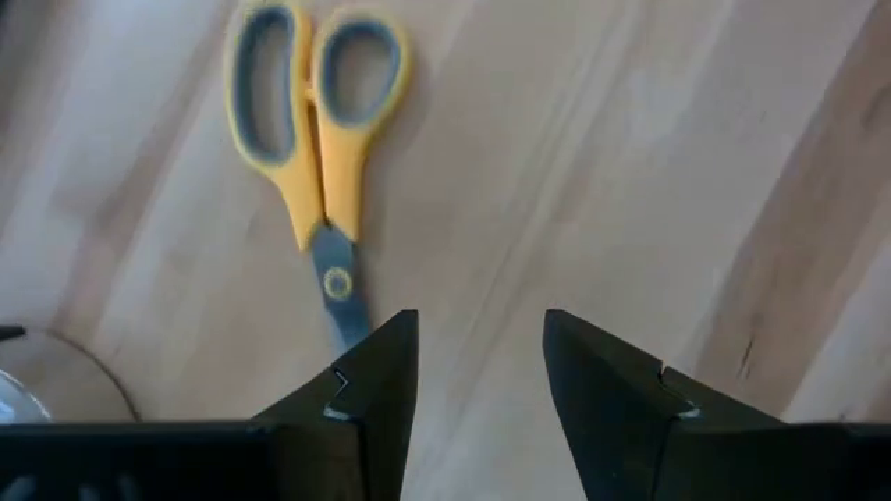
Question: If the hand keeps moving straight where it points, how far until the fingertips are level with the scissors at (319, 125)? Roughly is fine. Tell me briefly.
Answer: 94 mm more.

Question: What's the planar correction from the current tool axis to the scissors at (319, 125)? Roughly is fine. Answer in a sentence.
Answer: Translate 63 mm to the left and 42 mm up.

